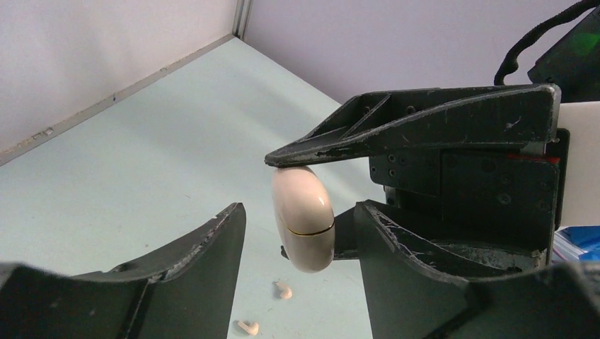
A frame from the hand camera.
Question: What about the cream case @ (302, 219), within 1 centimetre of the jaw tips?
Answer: no

